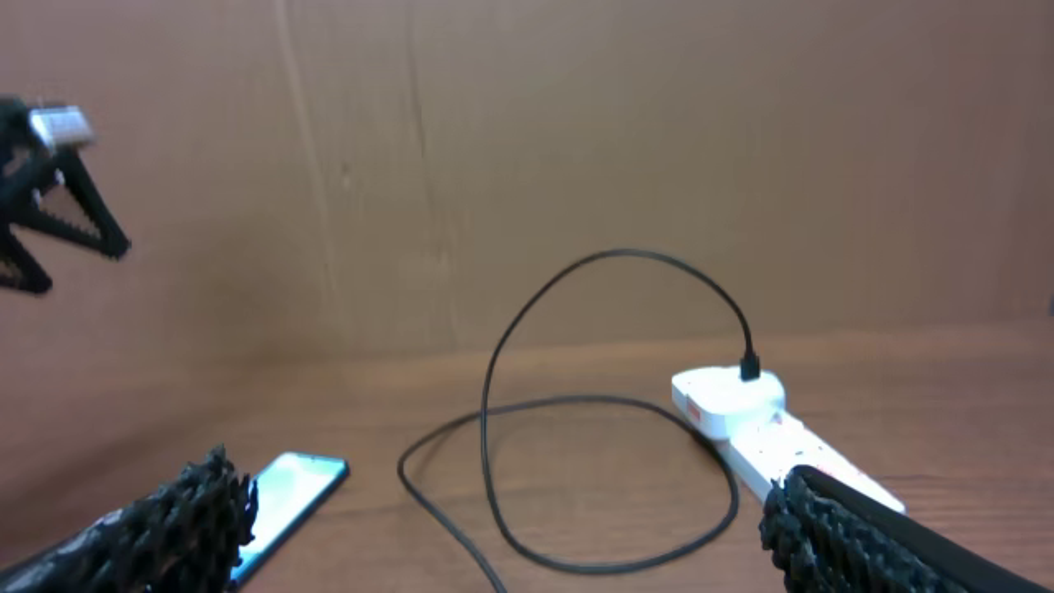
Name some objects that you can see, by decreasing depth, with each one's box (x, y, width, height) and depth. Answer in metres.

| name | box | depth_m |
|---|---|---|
| smartphone | [231, 451, 118, 137] | 0.433 |
| white power strip | [672, 367, 234, 147] | 0.389 |

